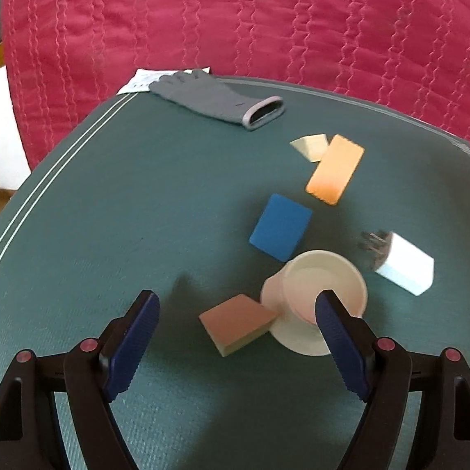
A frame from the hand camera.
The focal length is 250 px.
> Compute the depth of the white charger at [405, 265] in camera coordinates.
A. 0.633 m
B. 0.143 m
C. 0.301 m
B
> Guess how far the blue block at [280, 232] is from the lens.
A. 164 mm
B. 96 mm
A
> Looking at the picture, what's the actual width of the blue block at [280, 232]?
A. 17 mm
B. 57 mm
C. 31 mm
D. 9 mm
C
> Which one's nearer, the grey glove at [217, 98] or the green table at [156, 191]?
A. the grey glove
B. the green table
B
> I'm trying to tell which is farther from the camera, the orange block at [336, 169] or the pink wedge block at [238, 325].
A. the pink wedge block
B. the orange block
B
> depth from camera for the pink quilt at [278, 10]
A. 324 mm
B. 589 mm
A
